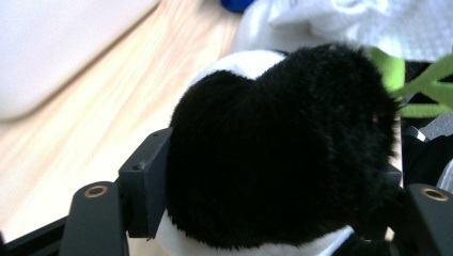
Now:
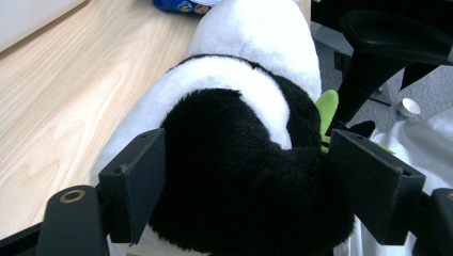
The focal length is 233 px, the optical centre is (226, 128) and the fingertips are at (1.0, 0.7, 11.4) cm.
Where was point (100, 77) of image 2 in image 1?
[174, 90]
